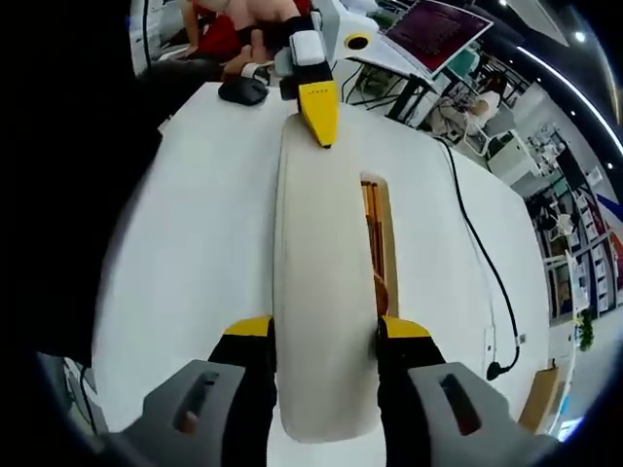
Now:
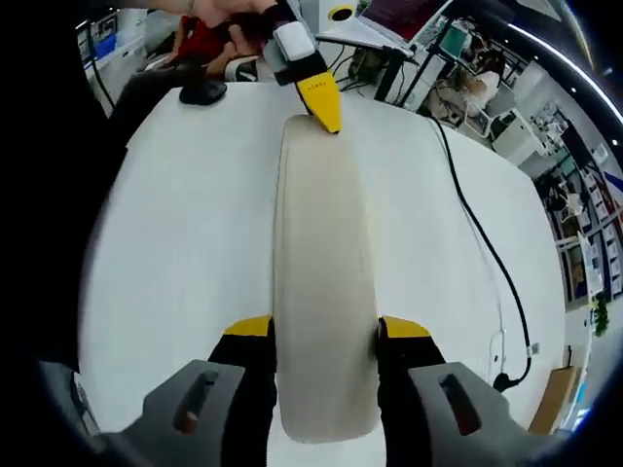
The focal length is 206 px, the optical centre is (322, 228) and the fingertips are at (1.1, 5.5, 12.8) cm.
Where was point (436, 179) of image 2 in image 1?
[441, 195]
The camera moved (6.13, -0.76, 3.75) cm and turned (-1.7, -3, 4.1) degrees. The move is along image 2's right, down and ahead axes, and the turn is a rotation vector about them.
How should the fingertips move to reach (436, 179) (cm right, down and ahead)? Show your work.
Same point in image 1: (441, 195)
Lens distortion: too large to triangulate
Depth ≈ 28.3 cm
Right of the camera ≈ 18.1 cm
Down from the camera ≈ -7.8 cm
From the fingertips = (right, down, depth) - fingertips = (18.1, -7.8, 28.3) - (1.1, 5.5, 12.8) = (17.0, -13.3, 15.5) cm
Between the fingers? no
